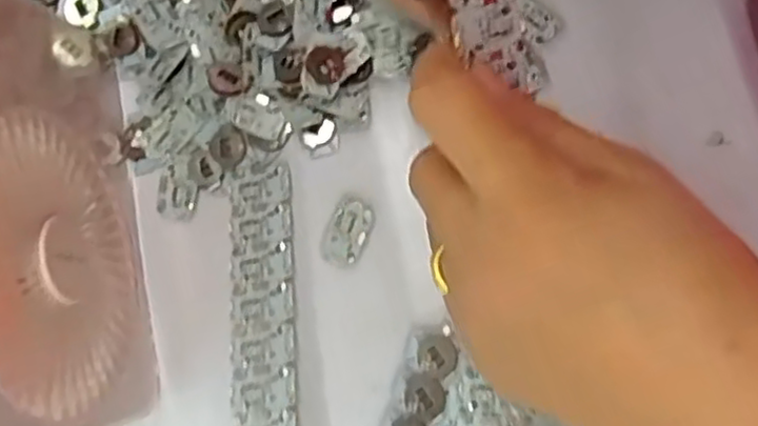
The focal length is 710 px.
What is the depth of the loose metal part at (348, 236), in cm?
33.4
